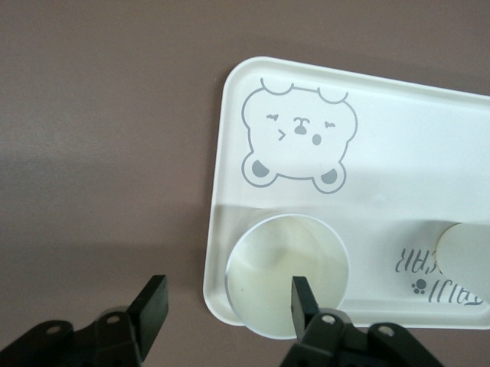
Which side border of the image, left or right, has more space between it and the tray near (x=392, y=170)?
Left.

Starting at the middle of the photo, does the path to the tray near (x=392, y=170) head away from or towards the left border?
Away from.

